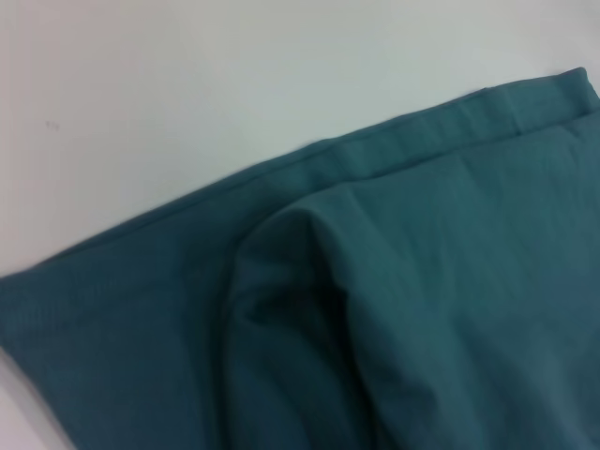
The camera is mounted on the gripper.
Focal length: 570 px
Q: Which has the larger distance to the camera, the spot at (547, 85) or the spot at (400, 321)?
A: The spot at (547, 85).
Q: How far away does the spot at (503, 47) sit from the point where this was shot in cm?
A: 47 centimetres.
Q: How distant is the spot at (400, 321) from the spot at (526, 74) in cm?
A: 34 centimetres.
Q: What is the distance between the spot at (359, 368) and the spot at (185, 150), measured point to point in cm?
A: 12 centimetres.
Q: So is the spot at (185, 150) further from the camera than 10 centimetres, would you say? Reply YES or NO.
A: YES.
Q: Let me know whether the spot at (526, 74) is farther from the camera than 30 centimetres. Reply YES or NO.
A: YES.
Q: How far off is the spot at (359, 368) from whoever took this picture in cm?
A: 21 centimetres.
